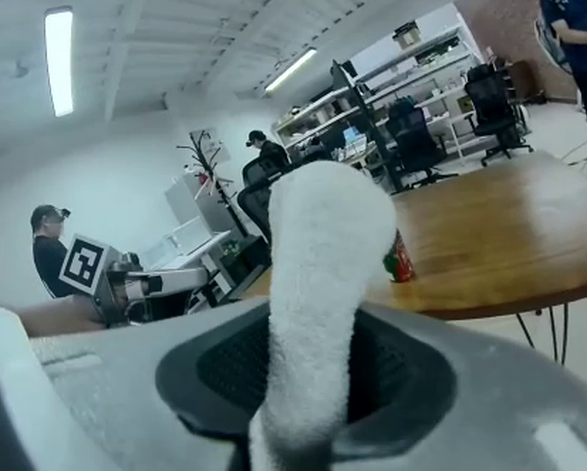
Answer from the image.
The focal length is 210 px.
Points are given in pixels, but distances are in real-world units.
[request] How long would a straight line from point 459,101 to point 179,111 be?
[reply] My estimate is 4.33 m.
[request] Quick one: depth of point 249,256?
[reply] Looks like 2.26 m.
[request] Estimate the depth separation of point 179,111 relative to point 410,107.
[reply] I'd say 0.68 m.
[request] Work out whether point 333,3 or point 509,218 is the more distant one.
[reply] Point 333,3 is deeper.
